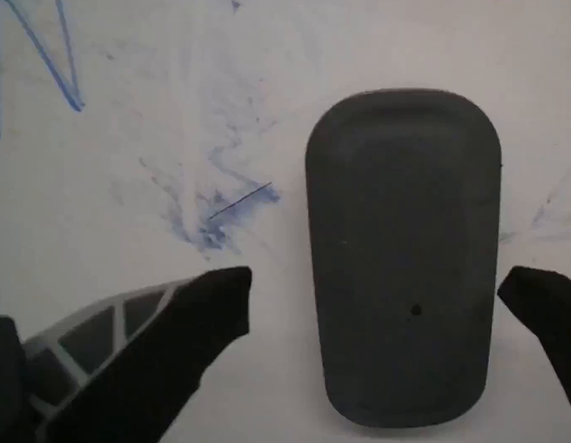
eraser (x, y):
(403, 262)
